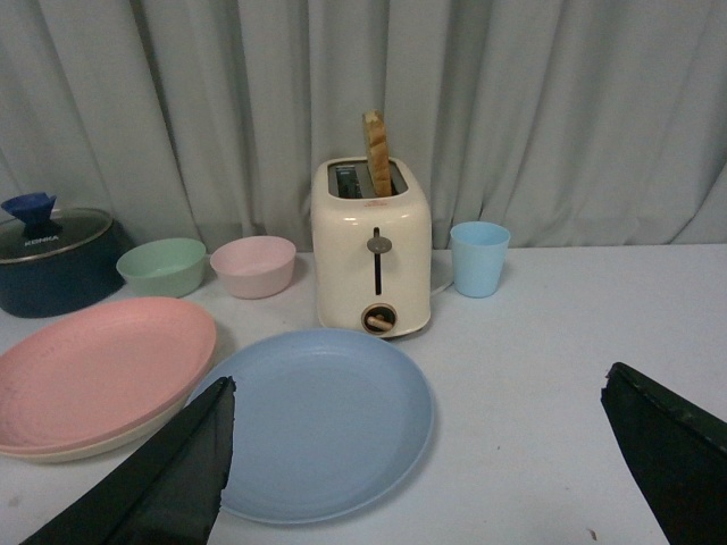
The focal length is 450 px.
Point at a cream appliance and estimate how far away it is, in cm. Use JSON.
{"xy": [372, 241], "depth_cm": 44.0}
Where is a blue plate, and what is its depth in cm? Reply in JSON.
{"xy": [334, 408], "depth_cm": 43.1}
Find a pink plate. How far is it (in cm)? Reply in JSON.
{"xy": [109, 371], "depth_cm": 48.2}
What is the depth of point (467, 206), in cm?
65.6
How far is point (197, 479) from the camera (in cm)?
8.0
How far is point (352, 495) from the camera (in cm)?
34.8
